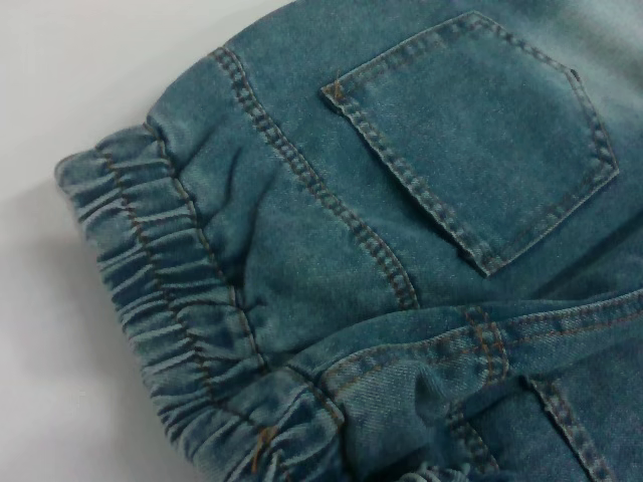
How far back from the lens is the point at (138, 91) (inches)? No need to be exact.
13 inches or so.
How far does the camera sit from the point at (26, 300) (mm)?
266 millimetres, roughly.
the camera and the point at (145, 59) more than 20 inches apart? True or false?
False.
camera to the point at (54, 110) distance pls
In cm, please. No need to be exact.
Depth: 30 centimetres.
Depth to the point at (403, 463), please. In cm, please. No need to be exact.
It's roughly 25 centimetres from the lens.
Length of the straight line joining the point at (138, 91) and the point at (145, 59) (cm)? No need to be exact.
Just about 2 centimetres.
